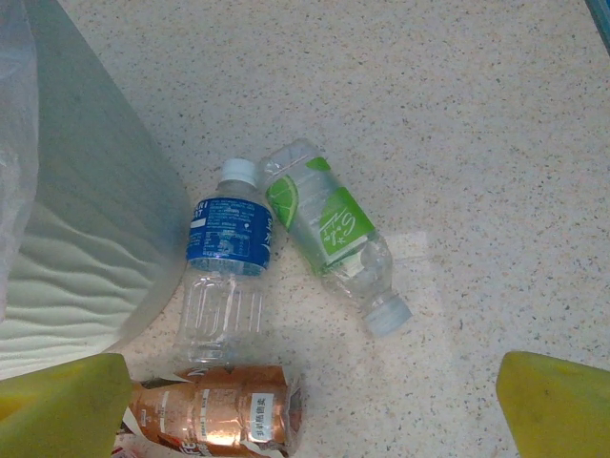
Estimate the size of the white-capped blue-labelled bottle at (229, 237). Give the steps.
Physical span ~ 15.8 cm
Edges: (214, 363), (240, 158)
Span in the image = sqrt((240 - 214)**2 + (363 - 158)**2) = 207 px
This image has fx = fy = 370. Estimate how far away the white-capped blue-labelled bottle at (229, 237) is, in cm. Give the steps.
Distance = focal length * physical span / span in the image = 370 * 15.8 / 207 = 28.2 cm
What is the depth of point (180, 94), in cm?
38.3
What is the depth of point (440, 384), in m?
0.285
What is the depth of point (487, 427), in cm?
27.4
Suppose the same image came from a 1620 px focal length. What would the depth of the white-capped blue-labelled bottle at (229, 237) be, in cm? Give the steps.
Distance = focal length * physical span / span in the image = 1620 * 15.8 / 207 = 123.7 cm
